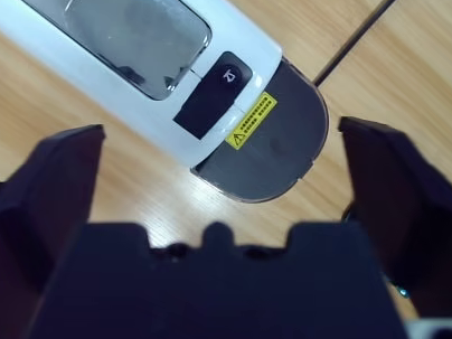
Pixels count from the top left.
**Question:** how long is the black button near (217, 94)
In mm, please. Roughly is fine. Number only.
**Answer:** 48

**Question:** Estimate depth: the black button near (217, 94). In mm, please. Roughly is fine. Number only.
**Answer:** 178

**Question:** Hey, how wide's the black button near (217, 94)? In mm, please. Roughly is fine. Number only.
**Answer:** 20

